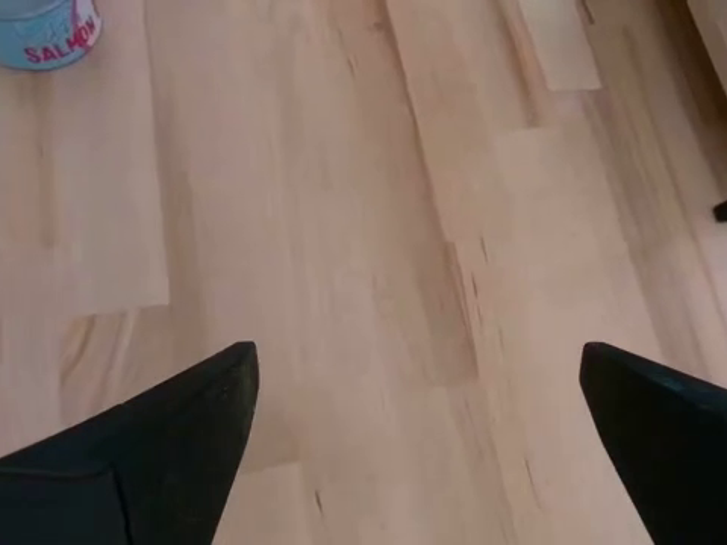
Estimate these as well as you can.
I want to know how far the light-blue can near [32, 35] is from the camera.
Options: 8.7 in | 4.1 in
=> 8.7 in
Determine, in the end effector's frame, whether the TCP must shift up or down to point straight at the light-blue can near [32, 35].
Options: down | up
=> up
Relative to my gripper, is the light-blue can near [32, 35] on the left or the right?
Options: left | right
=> left
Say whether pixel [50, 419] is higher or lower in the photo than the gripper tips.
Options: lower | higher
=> lower
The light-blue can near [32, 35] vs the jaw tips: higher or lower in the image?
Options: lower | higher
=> higher
